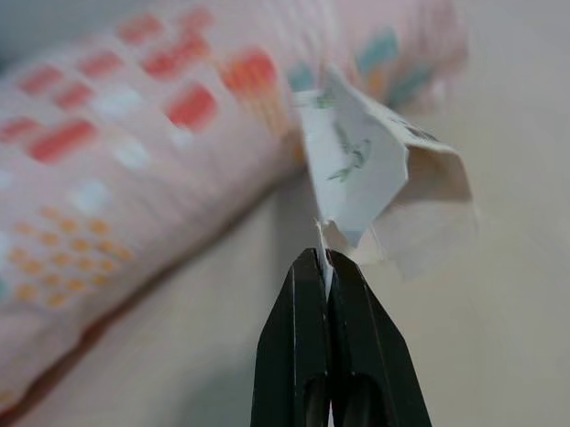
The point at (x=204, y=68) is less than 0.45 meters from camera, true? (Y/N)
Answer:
Y
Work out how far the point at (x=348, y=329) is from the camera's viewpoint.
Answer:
7.1 centimeters
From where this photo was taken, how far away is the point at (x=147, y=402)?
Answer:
22.2 centimeters
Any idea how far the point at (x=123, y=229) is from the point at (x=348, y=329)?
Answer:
17.5 centimeters
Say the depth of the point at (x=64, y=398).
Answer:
23.8 centimeters
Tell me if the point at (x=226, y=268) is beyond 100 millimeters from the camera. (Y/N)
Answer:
Y
